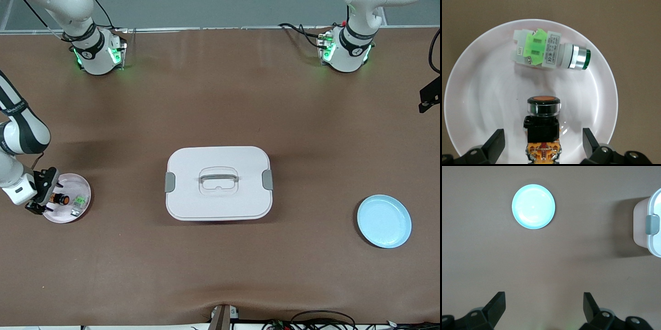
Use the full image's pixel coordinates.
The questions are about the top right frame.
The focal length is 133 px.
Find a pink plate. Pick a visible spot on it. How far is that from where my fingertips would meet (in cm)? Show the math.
Where the fingertips would meet: pixel (543, 130), depth: about 16.4 cm
Pink plate: pixel (480, 103), depth: about 15.2 cm
Forward = object depth - fingertip depth = 15.2 - 16.4 = -1.2 cm
Right of the fingertips: about -7.3 cm
Down from the fingertips: about -3.6 cm
Distance = sqrt(forward^2 + right^2 + down^2) = sqrt((-1.2)^2 + (-7.3)^2 + (-3.6)^2) = 8.2 cm
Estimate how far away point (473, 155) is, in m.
0.099
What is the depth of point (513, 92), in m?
0.155
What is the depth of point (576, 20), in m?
0.162
